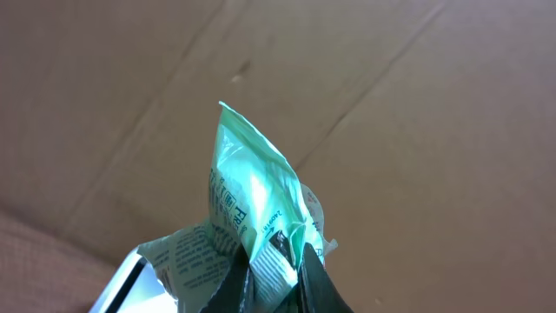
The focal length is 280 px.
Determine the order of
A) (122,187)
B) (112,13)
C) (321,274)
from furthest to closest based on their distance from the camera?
(122,187)
(112,13)
(321,274)

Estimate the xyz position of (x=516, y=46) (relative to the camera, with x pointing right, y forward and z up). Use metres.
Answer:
(0.221, 0.255, 0.099)

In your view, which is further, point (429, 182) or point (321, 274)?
point (429, 182)

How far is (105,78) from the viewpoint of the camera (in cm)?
23.5

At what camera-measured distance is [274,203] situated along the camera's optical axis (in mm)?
82

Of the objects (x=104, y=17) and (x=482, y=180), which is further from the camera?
(x=482, y=180)

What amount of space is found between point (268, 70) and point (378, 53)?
0.098 m

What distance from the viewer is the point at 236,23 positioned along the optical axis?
229 mm

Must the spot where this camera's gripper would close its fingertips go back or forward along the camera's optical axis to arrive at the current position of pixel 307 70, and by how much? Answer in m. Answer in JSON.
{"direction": "forward", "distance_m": 0.152}

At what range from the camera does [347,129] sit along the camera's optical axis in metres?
0.268

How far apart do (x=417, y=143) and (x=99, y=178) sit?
1.015ft

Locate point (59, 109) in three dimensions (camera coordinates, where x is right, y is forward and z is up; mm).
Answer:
(-186, 240, 39)

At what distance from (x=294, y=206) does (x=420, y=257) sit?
314mm

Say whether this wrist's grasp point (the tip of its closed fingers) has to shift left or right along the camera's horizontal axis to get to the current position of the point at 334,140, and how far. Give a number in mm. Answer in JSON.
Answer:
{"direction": "right", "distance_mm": 57}

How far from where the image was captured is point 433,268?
1.099 feet

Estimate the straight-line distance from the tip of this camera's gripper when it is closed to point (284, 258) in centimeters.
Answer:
1.8

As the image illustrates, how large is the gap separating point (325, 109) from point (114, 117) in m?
0.188

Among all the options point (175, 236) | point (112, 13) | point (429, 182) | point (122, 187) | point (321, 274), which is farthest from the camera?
point (429, 182)

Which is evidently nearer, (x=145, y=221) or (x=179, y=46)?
(x=179, y=46)

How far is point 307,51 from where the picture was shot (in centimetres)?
24.1

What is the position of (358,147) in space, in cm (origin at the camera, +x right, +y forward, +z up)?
(8.1, 27.5, 0.8)

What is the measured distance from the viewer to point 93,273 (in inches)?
10.27

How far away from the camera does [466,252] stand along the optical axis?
1.087 ft

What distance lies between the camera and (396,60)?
0.250 metres

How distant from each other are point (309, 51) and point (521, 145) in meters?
0.245

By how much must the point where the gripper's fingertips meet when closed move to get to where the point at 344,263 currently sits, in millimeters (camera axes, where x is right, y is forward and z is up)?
(79, 228, -89)
